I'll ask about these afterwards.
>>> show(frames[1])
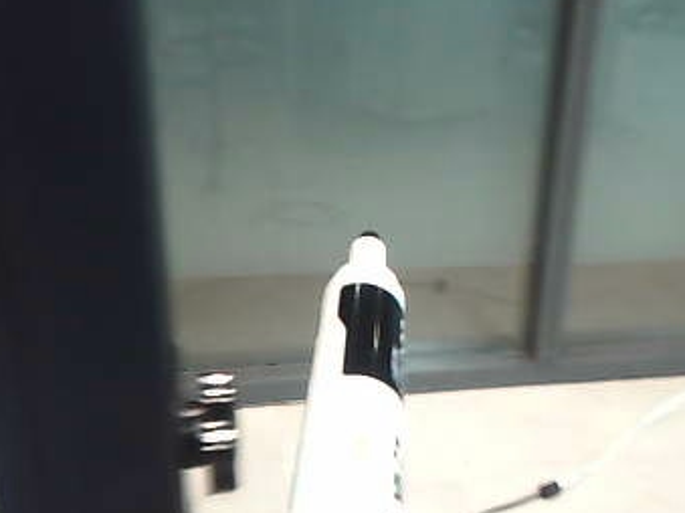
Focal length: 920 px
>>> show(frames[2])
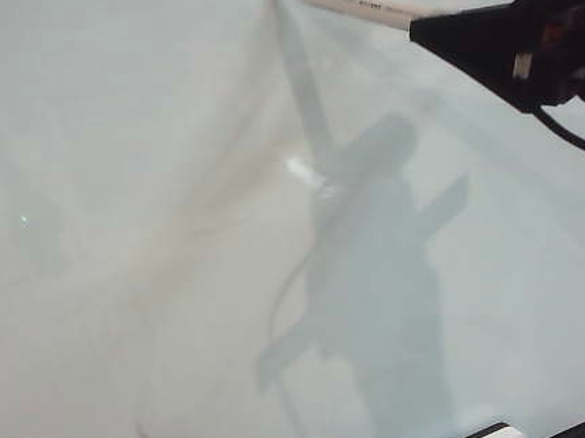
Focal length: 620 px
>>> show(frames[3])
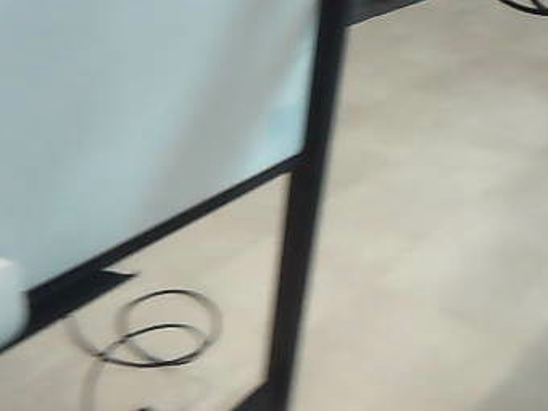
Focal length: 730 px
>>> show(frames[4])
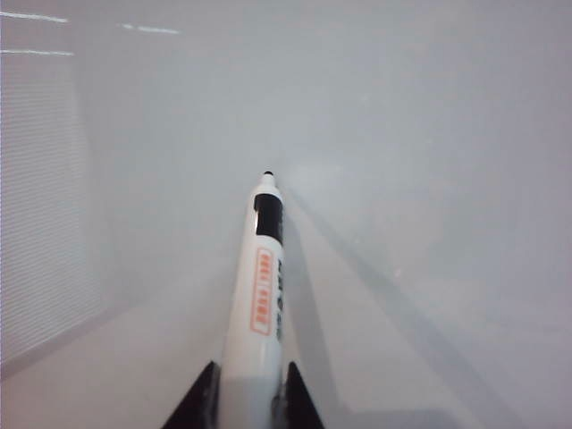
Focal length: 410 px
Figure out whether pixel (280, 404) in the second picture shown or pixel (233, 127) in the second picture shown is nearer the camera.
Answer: pixel (233, 127) in the second picture shown
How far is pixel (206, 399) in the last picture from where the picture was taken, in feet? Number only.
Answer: 0.3
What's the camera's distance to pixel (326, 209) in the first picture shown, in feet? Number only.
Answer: 5.7
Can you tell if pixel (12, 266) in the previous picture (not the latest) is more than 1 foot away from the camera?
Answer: yes
